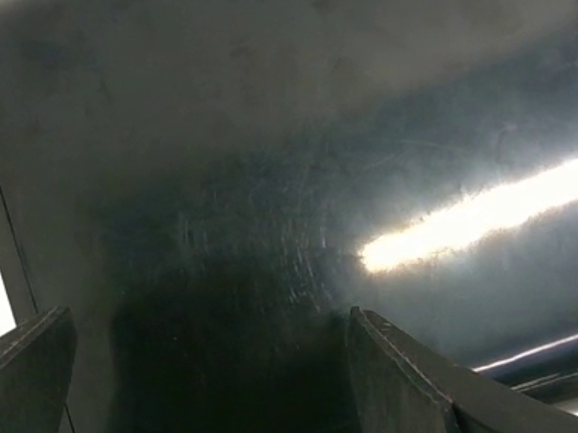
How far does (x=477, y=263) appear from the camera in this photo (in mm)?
168

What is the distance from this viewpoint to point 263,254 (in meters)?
0.17

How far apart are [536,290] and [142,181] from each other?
4.53 inches

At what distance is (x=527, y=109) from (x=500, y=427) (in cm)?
12.0

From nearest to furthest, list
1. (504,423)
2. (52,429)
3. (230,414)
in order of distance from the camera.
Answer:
(504,423) < (52,429) < (230,414)

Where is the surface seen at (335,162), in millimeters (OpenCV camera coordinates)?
(13, -15, 172)

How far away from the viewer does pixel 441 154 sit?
6.76 inches

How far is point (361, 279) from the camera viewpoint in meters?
0.17

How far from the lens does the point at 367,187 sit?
17.1 centimetres

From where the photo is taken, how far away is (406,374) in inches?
4.06

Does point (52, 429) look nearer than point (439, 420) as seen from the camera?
No

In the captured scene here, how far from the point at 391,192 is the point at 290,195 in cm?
2.8

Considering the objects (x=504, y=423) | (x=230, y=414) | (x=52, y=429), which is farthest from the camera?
(x=230, y=414)

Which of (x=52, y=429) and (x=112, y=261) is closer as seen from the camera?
(x=52, y=429)

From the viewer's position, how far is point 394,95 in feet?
0.57

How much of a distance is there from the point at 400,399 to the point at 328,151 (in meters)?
0.08

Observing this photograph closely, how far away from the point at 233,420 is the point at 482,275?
0.264ft

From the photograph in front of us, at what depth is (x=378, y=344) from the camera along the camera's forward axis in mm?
122

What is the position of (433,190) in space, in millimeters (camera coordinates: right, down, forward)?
(40, -7, 170)

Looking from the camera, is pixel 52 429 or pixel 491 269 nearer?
pixel 52 429

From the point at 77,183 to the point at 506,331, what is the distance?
0.426 ft

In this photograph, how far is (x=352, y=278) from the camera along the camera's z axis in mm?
168

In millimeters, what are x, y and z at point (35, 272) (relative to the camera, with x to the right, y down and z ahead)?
(-76, 17, 171)
